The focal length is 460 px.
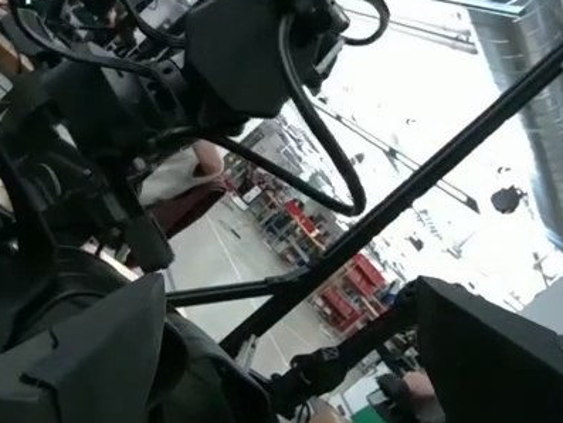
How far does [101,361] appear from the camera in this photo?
6.9 centimetres

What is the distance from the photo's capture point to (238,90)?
0.288 m

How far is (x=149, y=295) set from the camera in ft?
0.296

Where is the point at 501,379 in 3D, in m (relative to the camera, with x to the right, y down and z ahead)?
(0.035, 0.027, 0.076)

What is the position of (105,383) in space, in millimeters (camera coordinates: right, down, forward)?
(-28, 27, 71)

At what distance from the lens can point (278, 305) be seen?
830 mm

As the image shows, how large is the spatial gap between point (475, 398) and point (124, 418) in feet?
0.205

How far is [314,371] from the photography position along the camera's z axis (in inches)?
39.57

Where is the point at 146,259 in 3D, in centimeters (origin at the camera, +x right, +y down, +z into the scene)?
(-9.7, 3.4, 32.5)

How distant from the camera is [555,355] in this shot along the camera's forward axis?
0.069 meters

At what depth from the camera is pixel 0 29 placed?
1423 mm

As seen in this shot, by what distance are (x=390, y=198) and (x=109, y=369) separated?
78.1 centimetres

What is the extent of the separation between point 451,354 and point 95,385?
0.065 m

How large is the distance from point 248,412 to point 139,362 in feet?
0.970

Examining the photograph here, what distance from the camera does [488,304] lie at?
9.0 centimetres

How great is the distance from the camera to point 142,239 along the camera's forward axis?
12.74 inches

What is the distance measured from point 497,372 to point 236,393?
308 mm

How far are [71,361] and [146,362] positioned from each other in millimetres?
29
